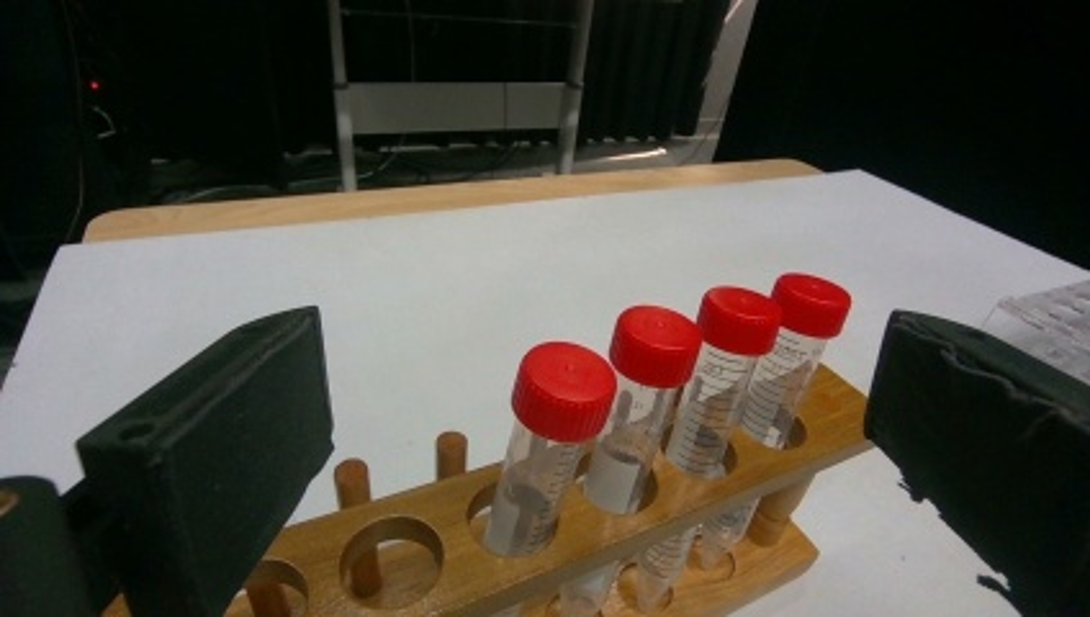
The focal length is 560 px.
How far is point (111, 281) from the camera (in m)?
0.338
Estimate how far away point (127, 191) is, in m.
1.489
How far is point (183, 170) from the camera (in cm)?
176.1
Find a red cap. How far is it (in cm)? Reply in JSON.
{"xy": [566, 381], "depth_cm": 11.1}
